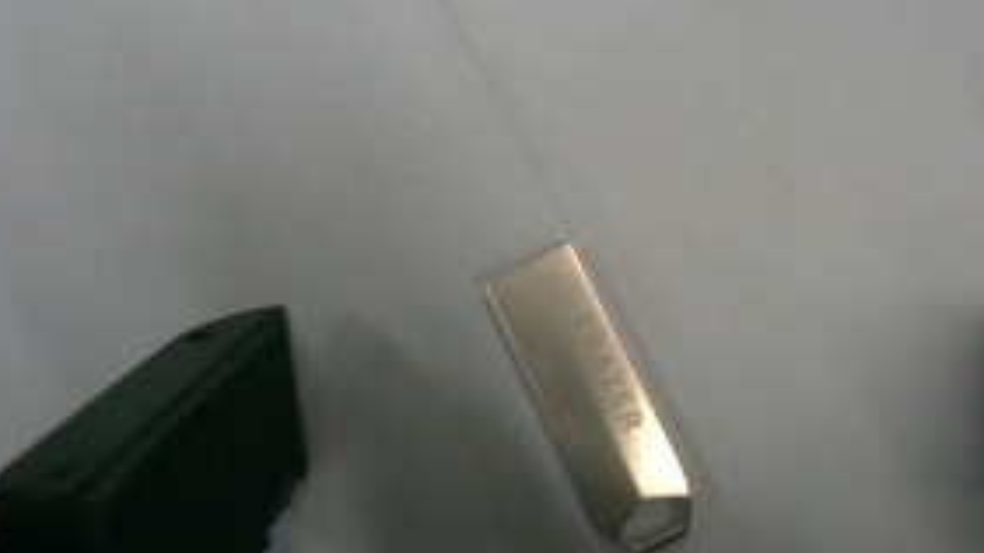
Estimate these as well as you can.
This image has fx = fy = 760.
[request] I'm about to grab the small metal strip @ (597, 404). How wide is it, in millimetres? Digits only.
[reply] 13
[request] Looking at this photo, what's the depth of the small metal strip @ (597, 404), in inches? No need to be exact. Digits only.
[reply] 4
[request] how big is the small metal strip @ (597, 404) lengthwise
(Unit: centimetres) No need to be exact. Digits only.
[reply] 4
